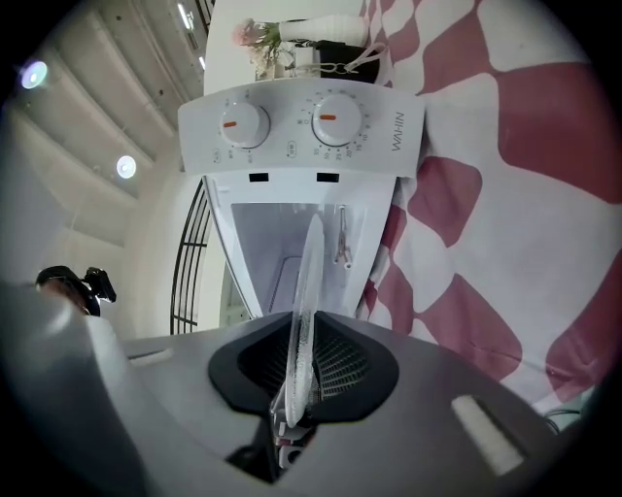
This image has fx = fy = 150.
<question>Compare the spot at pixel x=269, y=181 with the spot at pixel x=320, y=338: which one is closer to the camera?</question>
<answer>the spot at pixel x=320, y=338</answer>
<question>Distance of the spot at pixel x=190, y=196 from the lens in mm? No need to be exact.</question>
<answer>2559 millimetres</answer>
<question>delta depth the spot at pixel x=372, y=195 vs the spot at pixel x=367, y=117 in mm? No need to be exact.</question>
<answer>65 millimetres</answer>
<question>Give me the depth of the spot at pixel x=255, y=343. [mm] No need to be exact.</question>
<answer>66 millimetres</answer>
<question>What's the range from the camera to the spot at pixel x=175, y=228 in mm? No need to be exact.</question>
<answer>2415 millimetres</answer>
